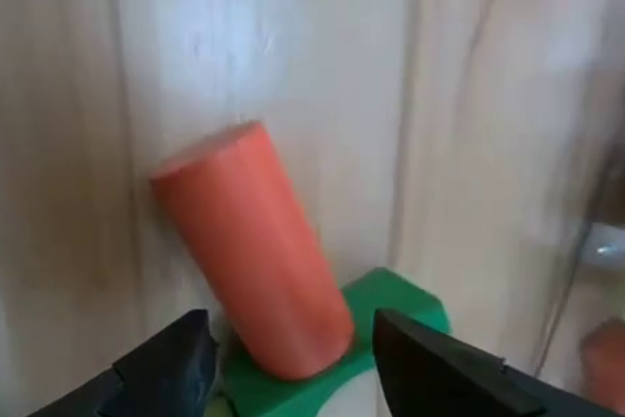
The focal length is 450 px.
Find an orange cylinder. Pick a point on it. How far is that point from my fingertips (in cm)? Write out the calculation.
Where the fingertips would meet: at (300, 329), depth ≈ 10.9 cm
Orange cylinder: at (222, 188), depth ≈ 9.3 cm
Ahead = object depth − fingertip depth = 9.3 − 10.9 = -1.6 cm
Right of the fingertips ≈ -1.7 cm
Down from the fingertips ≈ -3.2 cm
Distance = √(ahead² + right² + down²) = √((-1.6)² + (-1.7)² + (-3.2)²) = 4.0 cm
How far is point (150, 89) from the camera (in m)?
0.11
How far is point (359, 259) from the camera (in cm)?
14.1
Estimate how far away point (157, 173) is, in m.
0.11
